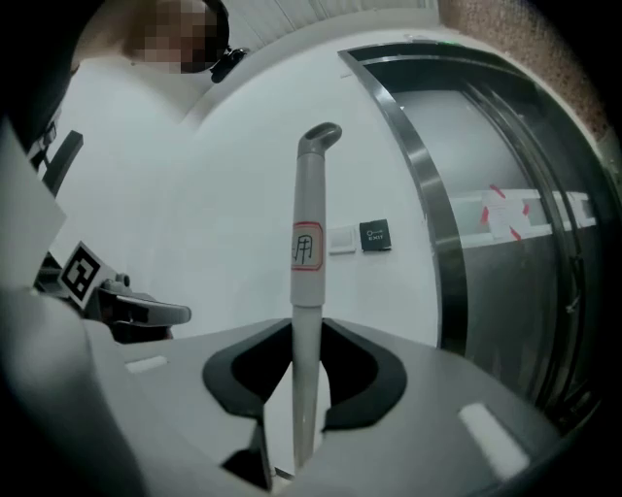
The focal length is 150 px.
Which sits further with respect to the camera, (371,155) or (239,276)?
(239,276)

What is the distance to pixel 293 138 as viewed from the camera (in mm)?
677

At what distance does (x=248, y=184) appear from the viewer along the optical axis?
2.394 ft

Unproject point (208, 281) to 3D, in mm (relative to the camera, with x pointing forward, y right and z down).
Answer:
(714, -578, 195)

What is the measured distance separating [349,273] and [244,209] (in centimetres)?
59.3

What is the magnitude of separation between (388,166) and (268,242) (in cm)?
54.9

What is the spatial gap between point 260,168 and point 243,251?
1.494ft

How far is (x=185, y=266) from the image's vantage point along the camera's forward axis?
2.842 ft

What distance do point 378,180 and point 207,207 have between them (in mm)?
1026

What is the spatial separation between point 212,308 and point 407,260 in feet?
2.97

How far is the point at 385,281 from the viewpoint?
40.1 cm

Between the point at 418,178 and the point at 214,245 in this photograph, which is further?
the point at 214,245

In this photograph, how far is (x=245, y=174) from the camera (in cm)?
76.2

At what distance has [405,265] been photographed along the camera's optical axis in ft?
1.26

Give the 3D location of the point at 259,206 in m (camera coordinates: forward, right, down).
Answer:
(0.662, -0.250, -0.190)

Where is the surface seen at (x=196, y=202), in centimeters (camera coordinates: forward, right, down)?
(95.4, -89.8, -34.4)

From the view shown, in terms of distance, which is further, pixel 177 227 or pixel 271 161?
pixel 177 227

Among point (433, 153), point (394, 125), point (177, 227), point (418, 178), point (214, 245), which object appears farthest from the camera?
point (177, 227)

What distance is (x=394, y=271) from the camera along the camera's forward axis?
15.60 inches

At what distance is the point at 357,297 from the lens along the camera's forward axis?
1.387 ft

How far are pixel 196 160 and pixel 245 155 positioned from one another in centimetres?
96.2

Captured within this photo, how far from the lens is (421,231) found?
0.38 m

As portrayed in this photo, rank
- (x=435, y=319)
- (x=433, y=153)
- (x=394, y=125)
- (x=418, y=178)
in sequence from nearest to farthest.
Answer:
1. (x=435, y=319)
2. (x=418, y=178)
3. (x=394, y=125)
4. (x=433, y=153)
